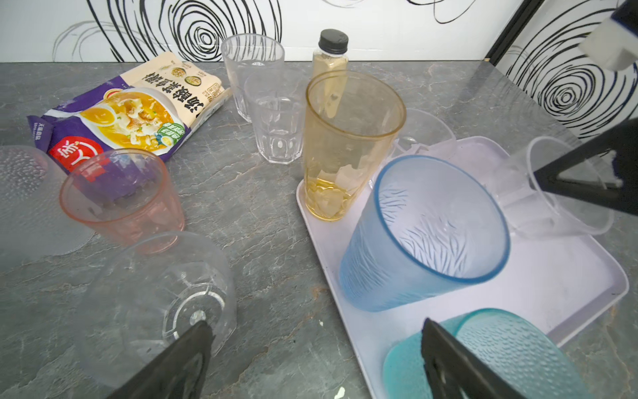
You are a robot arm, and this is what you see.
How much up or down, in gripper terms, separates the jaws' aim from the snack packet, in inches? Answer in a sentence. -> Go 2.2 inches up.
The frosted tumbler at [428, 245] — how far ahead of the fingertips along the approach axis, in inches? Answer in a sentence. -> The frosted tumbler at [428, 245] is 3.8 inches ahead.
How far across, left or right, is the snack packet from the jaws, in inches? Tell me briefly. -> 9.1 inches left, roughly.
